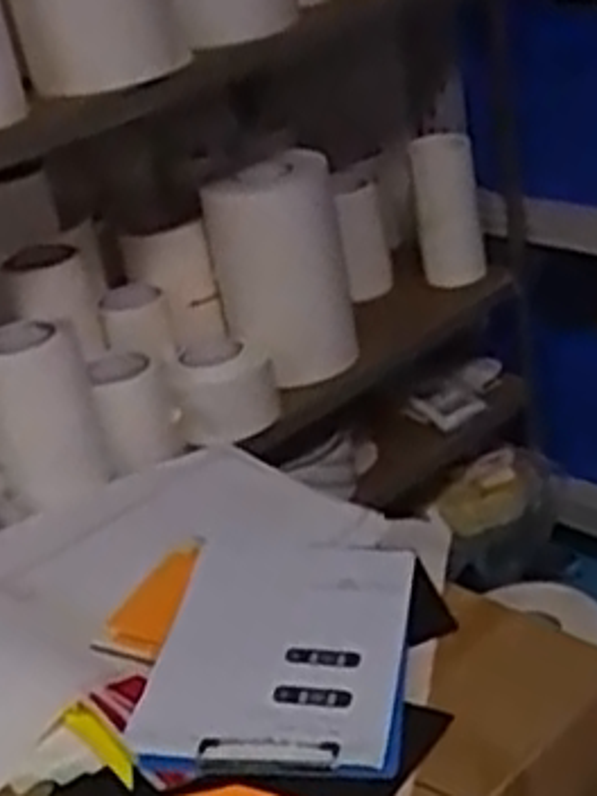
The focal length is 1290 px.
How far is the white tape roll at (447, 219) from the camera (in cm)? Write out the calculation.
Endpoints: (435, 133), (458, 287)
Physical size ≈ 23.0 cm
Size in pixels = √((458 - 435)² + (287 - 133)²) = 156 px
Distance from the camera = focal length · physical size / size in pixels = 1290 · 23.0 / 156 = 190.2 cm
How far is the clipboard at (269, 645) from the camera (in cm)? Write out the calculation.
Endpoints: (124, 732), (400, 734)
Physical size ≈ 25.1 cm
Size in pixels = √((400 - 124)² + (734 - 732)²) = 276 px
Distance from the camera = focal length · physical size / size in pixels = 1290 · 25.1 / 276 = 117.3 cm
